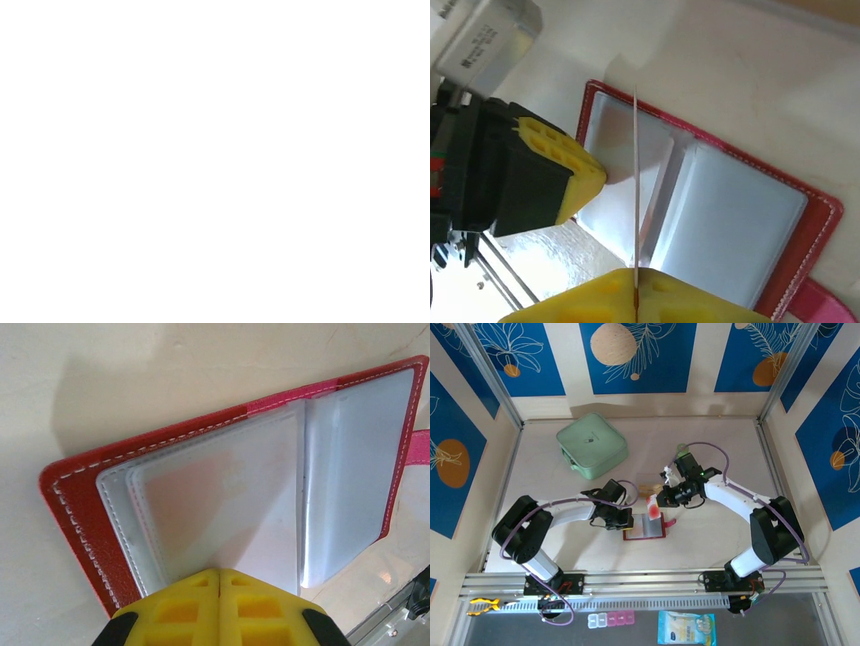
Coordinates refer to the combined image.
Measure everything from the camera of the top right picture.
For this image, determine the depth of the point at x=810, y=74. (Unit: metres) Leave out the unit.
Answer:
0.146
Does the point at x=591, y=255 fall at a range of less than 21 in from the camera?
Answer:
yes
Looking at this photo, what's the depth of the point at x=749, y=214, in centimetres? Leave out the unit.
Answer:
16.4
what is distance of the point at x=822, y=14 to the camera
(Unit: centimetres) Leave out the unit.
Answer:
13.8
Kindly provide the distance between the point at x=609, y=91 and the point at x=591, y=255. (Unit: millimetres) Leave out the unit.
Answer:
121
